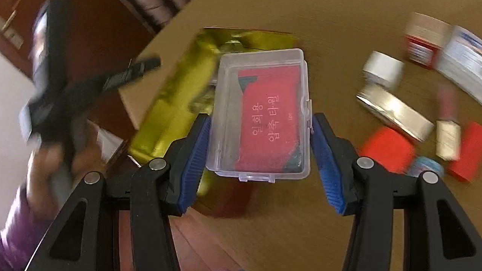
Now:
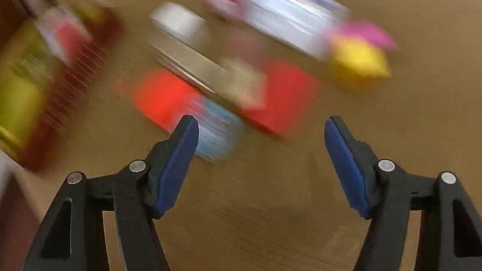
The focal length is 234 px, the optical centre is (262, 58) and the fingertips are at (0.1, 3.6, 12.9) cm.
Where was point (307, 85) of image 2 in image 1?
out of view
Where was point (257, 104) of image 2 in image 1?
[455, 156]
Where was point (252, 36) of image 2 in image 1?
[443, 84]
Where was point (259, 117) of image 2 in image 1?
[454, 167]
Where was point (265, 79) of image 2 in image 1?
[459, 131]
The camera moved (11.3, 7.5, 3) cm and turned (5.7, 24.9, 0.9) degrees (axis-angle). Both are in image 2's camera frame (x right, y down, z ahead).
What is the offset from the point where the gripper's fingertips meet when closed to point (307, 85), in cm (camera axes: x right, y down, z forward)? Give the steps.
In image 1: out of view, so can't triangulate
Depth ≈ 18.1 cm
Right of the camera = (x − centre x) × depth / focal length = (307 − 262) × 18.1 / 234 = 3.5 cm
Down from the camera = (y − centre y) × depth / focal length = (85 − 58) × 18.1 / 234 = 2.1 cm
Offset = (right, down, depth) − fingertips = (3.5, 2.1, 18.1) − (0.1, 3.6, 12.9) = (3.4, -1.5, 5.2) cm
Between the fingers? no
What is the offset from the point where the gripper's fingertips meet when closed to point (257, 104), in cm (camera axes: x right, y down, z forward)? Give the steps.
In image 1: (455, 156)
Lens distortion: too large to triangulate
Depth ≈ 17.3 cm
Right of the camera = (x − centre x) × depth / focal length = (257 − 262) × 17.3 / 234 = -0.4 cm
Down from the camera = (y − centre y) × depth / focal length = (104 − 58) × 17.3 / 234 = 3.4 cm
Offset = (right, down, depth) − fingertips = (-0.4, 3.4, 17.3) − (0.1, 3.6, 12.9) = (-0.5, -0.2, 4.4) cm
Between the fingers? no
